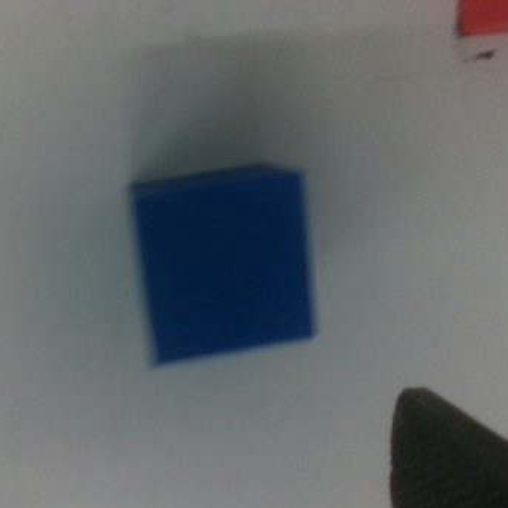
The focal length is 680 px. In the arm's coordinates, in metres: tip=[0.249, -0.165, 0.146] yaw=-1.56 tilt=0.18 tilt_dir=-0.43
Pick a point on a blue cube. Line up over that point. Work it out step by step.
Blue cube: at (219, 219)
Where the gripper would land: (160, 310)
Offset right in the picture ≈ 0.018 m
Offset up in the picture ≈ 0.026 m
Picture right, in the arm's axes = (cos(yaw), sin(yaw)) = (cos(-1.56), sin(-1.56)) = (0.011, -1.000)
Picture up, in the arm's axes = (-sin(yaw), cos(yaw)) = (1.000, 0.011)
Move = offset right * picture right + offset up * picture up = 0.018 * (0.011, -1.000) + 0.026 * (1.000, 0.011) = (0.026, -0.018) m
New position = tip + move = (0.249, -0.165) + (0.026, -0.018) = (0.275, -0.183) m
Length of the move = sqrt(0.026^2 + (-0.018)^2) = 0.032 m
Lined up before moving (within 0.02 m)? 0.032 >= 0.02, so no
